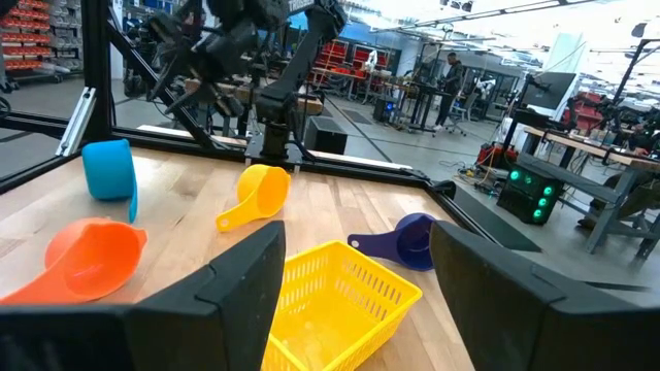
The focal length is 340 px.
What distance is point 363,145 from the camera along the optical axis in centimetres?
383.8

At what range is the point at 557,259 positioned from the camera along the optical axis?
8.118ft

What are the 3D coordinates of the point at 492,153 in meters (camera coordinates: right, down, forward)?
(1.826, -0.358, 3.729)

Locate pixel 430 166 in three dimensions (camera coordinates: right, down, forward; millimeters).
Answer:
(1081, -198, 3583)

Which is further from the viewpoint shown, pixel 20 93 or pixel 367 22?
pixel 367 22

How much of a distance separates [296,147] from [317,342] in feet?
1.855

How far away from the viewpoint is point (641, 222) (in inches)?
117.72

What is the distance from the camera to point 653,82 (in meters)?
2.998

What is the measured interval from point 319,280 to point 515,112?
365.5 cm

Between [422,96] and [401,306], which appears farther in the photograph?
[422,96]

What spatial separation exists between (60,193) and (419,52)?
5.364 metres

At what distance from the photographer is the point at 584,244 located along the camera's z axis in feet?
9.248

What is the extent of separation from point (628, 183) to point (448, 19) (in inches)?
136.21

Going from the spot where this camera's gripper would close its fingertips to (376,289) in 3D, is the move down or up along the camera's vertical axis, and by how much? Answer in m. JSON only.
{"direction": "down", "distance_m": 0.090}

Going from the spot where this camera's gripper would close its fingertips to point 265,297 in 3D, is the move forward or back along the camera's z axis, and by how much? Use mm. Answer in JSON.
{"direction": "back", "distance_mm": 25}

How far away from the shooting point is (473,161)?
4182 mm

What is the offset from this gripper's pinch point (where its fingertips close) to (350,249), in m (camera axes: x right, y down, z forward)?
(0.011, 0.053, 0.258)

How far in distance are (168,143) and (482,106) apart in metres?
5.319

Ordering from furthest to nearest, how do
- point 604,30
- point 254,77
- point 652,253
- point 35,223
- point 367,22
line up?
point 367,22, point 604,30, point 652,253, point 254,77, point 35,223

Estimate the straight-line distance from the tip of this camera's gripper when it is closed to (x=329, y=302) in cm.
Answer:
28.1

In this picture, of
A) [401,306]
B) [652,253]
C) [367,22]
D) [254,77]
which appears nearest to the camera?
[401,306]

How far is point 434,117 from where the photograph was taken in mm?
5374

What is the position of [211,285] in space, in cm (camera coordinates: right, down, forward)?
(-2.3, 1.9, 6.4)

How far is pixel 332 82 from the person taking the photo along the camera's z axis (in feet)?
17.360

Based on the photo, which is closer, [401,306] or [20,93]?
[401,306]

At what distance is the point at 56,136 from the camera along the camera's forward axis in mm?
663

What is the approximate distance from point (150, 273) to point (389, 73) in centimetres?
522.7
